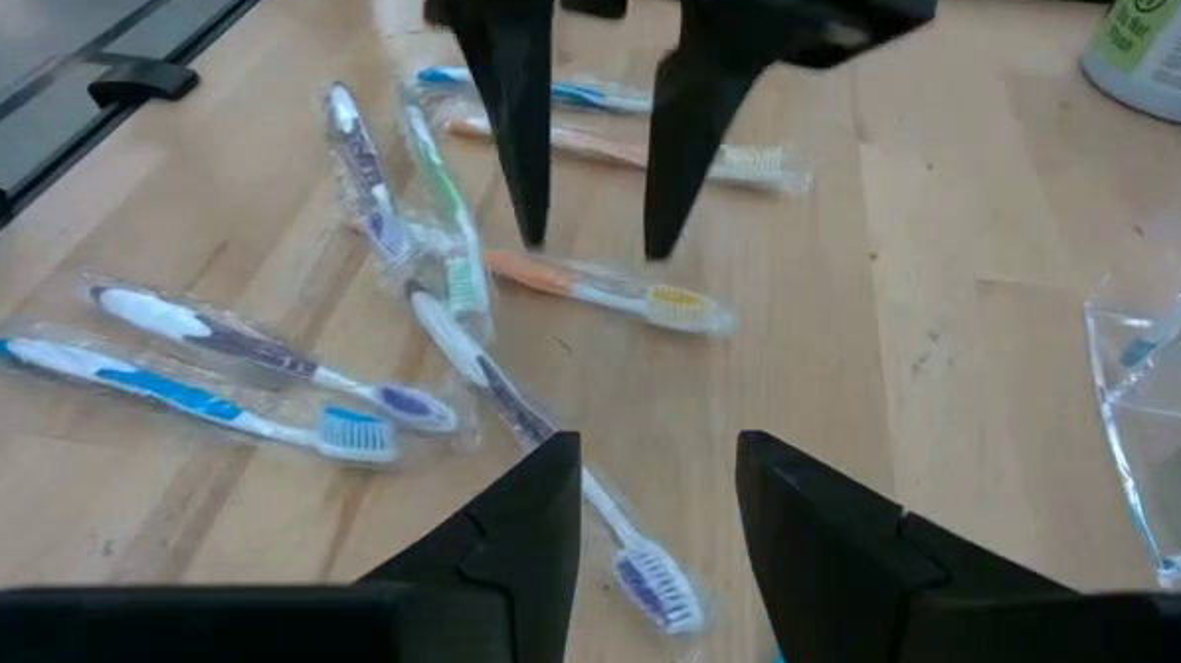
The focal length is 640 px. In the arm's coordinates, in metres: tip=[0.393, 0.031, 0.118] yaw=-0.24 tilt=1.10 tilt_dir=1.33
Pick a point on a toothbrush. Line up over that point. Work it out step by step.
Toothbrush: at (641, 576)
Spot straight below the gripper: (633, 659)
Gap right in the image ≈ 0.004 m
Gap up in the image ≈ 0.018 m
Image right, in the arm's axes = (cos(yaw), sin(yaw)) = (cos(-0.24), sin(-0.24)) = (0.971, -0.238)
Image up, in the arm's axes = (-sin(yaw), cos(yaw)) = (0.238, 0.971)
Move = gap right × image right + gap up × image up = 0.004 × (0.971, -0.238) + 0.018 × (0.238, 0.971) = (0.008, 0.017) m
Goal = tip + move = (0.393, 0.031) + (0.008, 0.017) = (0.401, 0.048) m
Distance to move = √(0.008² + 0.017²) = 0.019 m
Lined up before the move (within 0.02 m)? 0.019 < 0.02, so yes
